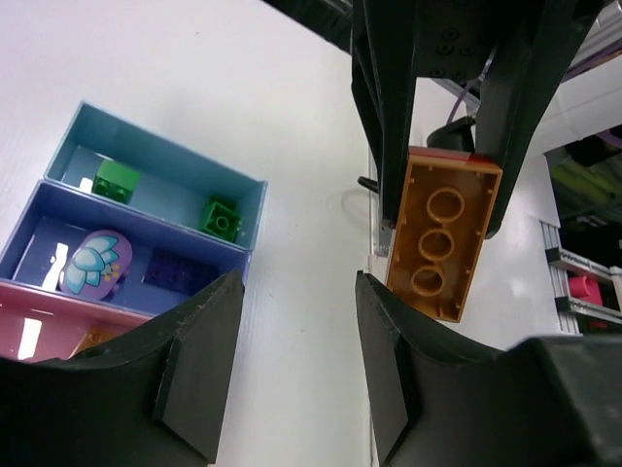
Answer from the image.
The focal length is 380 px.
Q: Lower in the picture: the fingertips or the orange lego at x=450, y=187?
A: The fingertips.
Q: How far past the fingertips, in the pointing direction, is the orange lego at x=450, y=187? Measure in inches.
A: 0.7 inches.
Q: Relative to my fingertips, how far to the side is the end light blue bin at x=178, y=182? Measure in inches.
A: Left 5.1 inches.
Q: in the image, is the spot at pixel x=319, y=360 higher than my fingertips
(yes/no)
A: No.
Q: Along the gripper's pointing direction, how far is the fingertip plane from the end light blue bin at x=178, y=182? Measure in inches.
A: 8.2 inches.
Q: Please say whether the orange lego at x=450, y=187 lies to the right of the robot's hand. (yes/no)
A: Yes.
